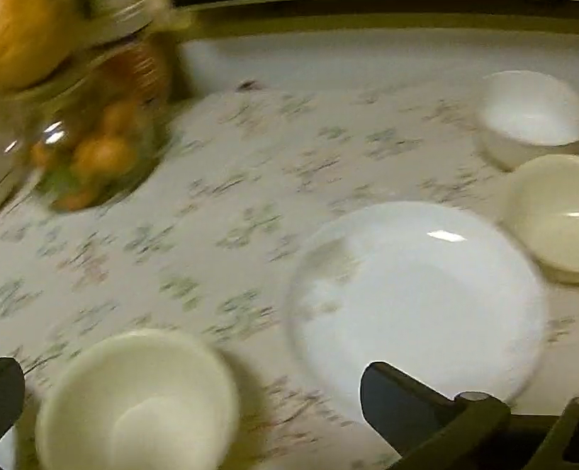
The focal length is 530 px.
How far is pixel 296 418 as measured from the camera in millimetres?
300

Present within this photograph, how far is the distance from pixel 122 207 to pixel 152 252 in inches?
2.49

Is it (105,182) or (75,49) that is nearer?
(75,49)

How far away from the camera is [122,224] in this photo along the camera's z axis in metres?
0.427

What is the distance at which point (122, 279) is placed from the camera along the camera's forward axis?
386 millimetres

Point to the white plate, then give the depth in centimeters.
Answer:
[418,299], 35.0 centimeters

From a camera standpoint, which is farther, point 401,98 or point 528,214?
point 401,98

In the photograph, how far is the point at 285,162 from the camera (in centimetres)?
46.3

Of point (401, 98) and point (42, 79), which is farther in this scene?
point (401, 98)

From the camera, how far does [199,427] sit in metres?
0.301

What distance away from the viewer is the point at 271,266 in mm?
383

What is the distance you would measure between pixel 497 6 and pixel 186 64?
0.338 meters

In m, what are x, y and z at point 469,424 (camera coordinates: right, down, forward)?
(0.032, 0.032, 0.082)

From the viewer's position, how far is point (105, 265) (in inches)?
15.68

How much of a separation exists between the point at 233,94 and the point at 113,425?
14.20 inches

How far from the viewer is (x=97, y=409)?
0.297 meters

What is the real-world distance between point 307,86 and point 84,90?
239mm

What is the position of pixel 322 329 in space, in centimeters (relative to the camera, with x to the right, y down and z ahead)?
(2.3, 6.2, 34.2)
